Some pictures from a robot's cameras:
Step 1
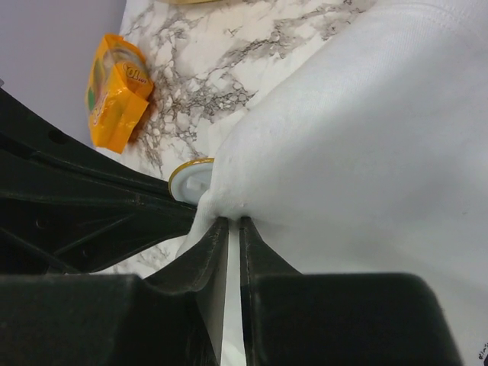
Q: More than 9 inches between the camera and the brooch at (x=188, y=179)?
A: no
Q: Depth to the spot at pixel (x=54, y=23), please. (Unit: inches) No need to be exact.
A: approx. 24 inches
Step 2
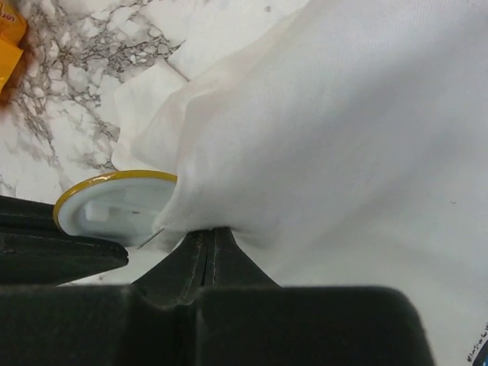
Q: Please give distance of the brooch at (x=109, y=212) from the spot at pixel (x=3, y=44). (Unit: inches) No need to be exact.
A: approx. 14 inches
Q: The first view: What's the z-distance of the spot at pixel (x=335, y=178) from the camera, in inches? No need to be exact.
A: approx. 7 inches
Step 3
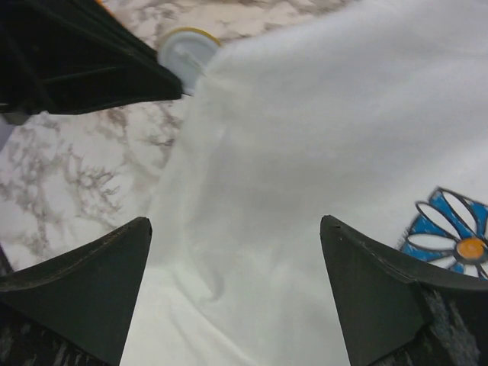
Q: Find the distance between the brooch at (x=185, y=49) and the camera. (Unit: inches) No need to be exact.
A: approx. 7 inches
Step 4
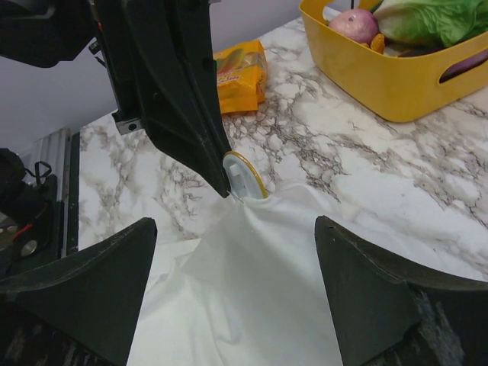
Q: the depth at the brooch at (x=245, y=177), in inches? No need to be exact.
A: approx. 7 inches
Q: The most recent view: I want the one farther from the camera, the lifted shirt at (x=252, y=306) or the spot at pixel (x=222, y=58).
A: the spot at pixel (x=222, y=58)
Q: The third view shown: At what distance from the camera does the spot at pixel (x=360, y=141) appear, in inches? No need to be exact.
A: approx. 10 inches
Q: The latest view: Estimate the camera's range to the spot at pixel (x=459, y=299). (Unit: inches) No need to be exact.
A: approx. 2 inches
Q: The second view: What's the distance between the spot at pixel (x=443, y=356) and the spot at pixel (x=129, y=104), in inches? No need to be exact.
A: approx. 11 inches
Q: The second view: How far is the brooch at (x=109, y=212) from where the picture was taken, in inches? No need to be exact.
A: approx. 4 inches
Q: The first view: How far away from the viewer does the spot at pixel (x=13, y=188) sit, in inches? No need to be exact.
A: approx. 5 inches
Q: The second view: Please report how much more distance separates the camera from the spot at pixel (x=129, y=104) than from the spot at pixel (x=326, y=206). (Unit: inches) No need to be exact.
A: approx. 4 inches
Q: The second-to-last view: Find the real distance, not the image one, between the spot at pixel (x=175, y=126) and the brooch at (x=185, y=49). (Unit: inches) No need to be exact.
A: approx. 9 inches
